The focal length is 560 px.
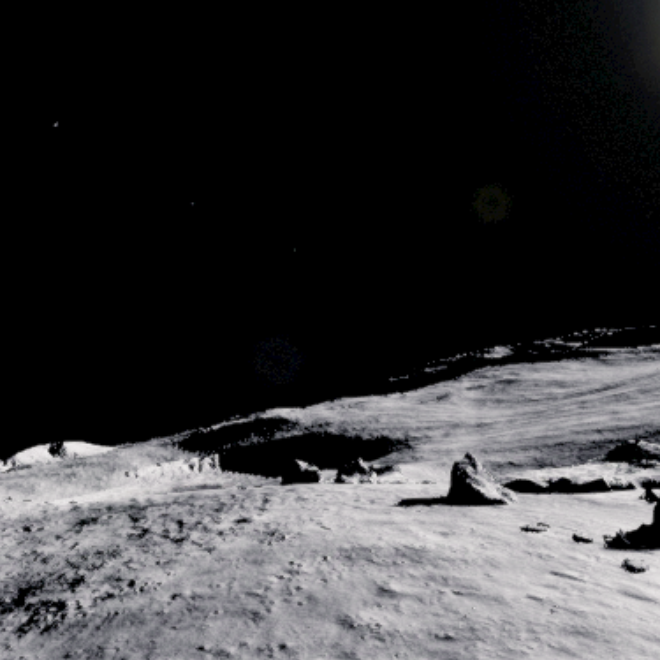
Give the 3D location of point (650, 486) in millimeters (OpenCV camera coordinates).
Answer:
(22976, 11233, 38700)

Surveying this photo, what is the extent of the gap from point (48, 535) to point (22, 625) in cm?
2147

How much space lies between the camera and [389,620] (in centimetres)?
1352

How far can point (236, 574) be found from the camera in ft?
64.0

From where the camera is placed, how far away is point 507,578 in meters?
15.7

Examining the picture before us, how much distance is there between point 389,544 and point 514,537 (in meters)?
4.68

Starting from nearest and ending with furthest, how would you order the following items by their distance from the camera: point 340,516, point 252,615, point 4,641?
point 252,615, point 4,641, point 340,516

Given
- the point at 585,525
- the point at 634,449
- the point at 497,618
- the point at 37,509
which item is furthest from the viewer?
the point at 37,509

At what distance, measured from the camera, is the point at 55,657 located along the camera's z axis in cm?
1574

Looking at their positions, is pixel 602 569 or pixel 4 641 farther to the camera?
pixel 4 641

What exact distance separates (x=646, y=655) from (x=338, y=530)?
566 inches

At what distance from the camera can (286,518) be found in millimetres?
28059

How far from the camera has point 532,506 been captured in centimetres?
2954

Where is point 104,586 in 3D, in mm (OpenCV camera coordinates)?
(-7595, 8909, 21946)

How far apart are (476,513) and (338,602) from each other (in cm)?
1374

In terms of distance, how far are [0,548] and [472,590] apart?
32421 millimetres

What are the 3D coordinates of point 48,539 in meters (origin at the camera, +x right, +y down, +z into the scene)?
(-16.29, 12.34, 37.54)

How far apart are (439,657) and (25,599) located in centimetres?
1795

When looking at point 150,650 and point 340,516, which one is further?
point 340,516

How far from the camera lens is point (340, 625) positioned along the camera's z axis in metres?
13.6

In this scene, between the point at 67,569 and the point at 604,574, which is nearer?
the point at 604,574

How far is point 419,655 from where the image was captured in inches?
455

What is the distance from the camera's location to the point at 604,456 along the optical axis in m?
49.4
